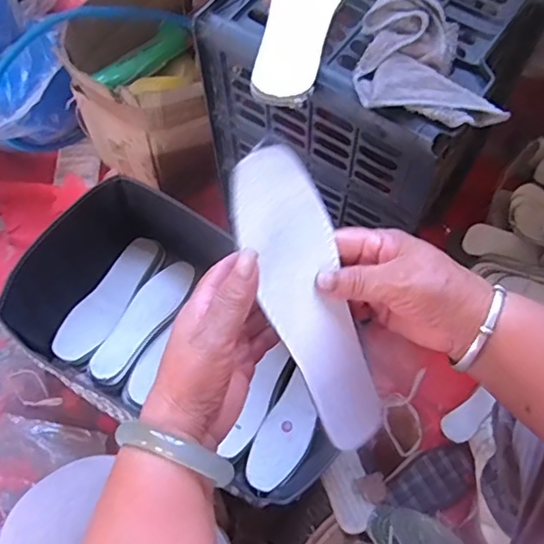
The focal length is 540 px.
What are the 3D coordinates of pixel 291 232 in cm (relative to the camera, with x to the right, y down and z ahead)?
(1.3, -2.7, 36.2)

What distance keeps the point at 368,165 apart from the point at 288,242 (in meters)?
0.23

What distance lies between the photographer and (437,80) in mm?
472

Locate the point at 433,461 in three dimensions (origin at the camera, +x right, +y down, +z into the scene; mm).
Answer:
(233, 274, 782)

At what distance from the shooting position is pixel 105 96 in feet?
2.57

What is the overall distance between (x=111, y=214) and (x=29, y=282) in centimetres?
16.5

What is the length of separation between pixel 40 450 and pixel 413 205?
64.3cm

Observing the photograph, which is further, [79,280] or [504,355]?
[79,280]

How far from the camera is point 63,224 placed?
80.2 cm

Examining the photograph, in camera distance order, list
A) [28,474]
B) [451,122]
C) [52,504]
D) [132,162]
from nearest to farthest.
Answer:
[52,504] < [451,122] < [28,474] < [132,162]

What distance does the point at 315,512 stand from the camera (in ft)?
2.46

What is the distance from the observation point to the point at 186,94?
30.19 inches

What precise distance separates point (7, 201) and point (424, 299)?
90.5cm

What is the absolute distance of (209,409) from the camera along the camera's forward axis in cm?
32.6

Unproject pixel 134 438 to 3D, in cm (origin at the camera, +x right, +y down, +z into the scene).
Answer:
(-8.0, 9.8, 31.8)

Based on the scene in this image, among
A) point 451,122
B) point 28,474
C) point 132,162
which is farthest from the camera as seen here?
point 132,162

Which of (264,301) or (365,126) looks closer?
(264,301)

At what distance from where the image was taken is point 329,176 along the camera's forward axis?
0.62 m

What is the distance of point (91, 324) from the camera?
0.88 metres

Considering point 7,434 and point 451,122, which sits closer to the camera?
point 451,122

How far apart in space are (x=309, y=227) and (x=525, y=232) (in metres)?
0.65

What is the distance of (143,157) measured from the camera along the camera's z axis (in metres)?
0.88

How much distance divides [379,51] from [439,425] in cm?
55.2
